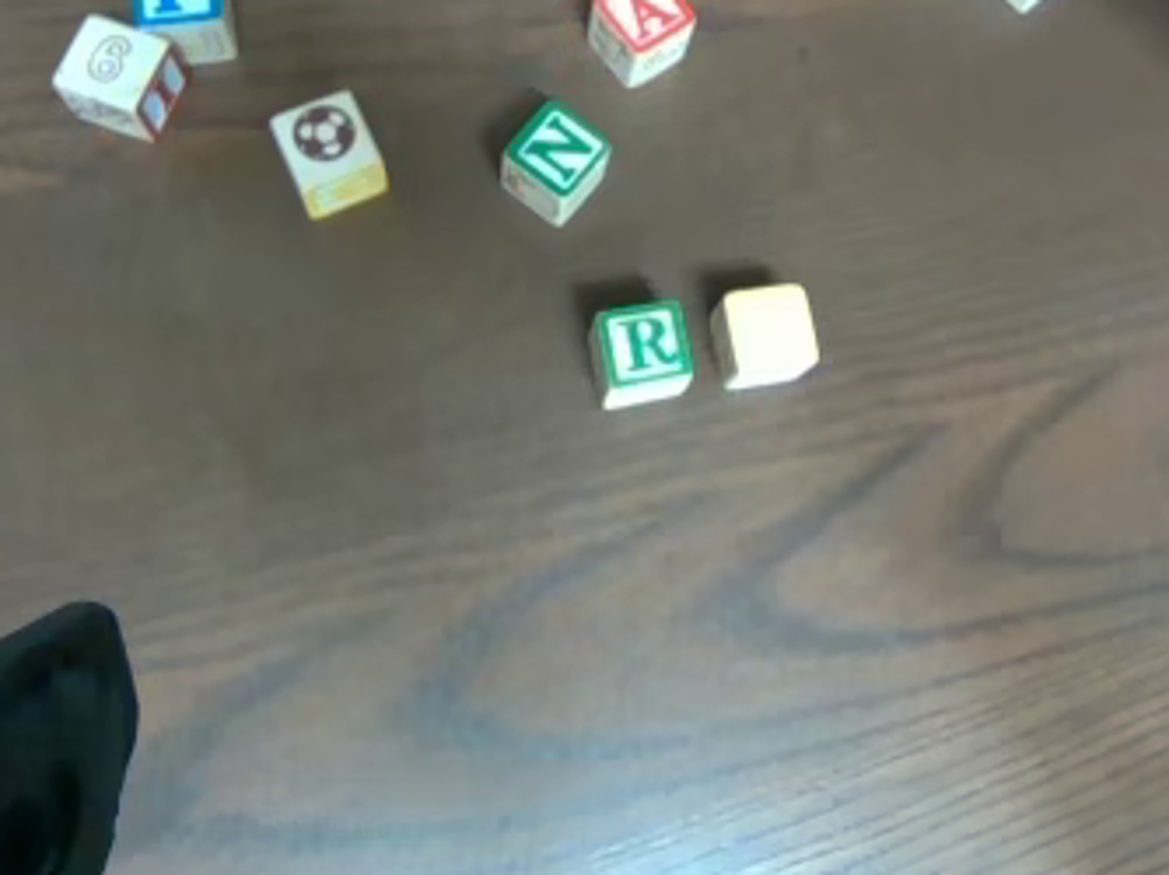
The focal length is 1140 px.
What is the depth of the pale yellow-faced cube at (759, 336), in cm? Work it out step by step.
Real size ≈ 3.6 cm
Edge pixels: (714, 344), (814, 328)
Size in pixels = √((814 − 714)² + (344 − 328)²) = 101 px
Distance from the camera = focal length × real size ÷ size in pixels = 1140 × 3.6 ÷ 101 = 40.6 cm
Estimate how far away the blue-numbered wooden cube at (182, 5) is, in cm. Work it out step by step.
Real size ≈ 3.2 cm
Edge pixels: (134, 5), (229, 5)
Size in pixels = 229 − 134 = 95 px
Distance from the camera = focal length × real size ÷ size in pixels = 1140 × 3.2 ÷ 95 = 38.4 cm
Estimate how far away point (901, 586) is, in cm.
41.6
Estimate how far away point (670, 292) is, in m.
0.434
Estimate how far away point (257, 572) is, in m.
0.379
